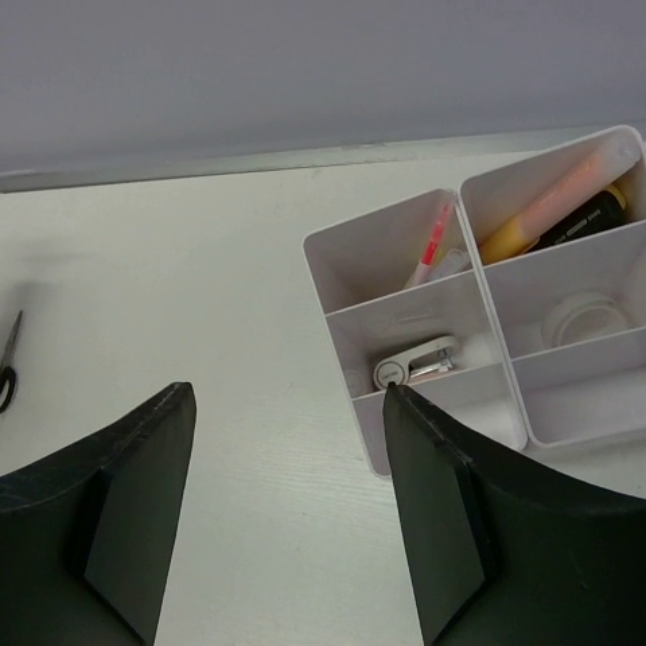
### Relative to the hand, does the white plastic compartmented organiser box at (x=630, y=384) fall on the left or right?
right

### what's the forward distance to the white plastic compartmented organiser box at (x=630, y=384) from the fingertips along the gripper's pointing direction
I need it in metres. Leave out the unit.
0.117

